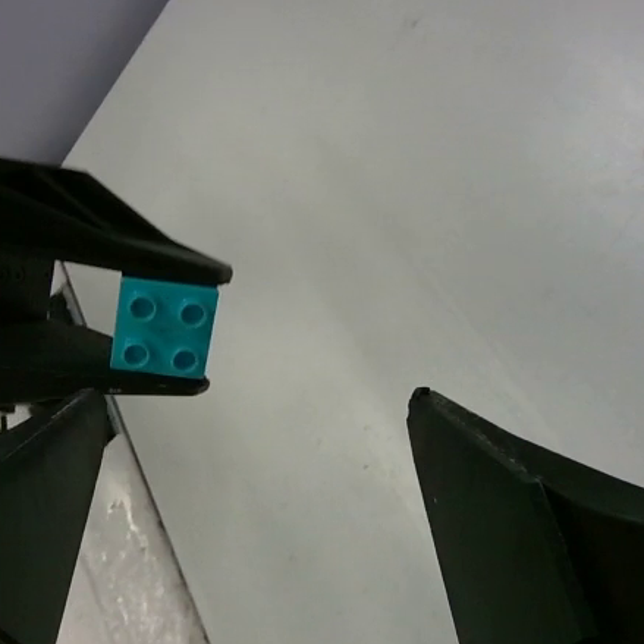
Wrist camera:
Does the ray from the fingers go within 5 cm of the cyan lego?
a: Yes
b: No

a: Yes

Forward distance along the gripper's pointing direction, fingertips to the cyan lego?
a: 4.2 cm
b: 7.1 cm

a: 4.2 cm

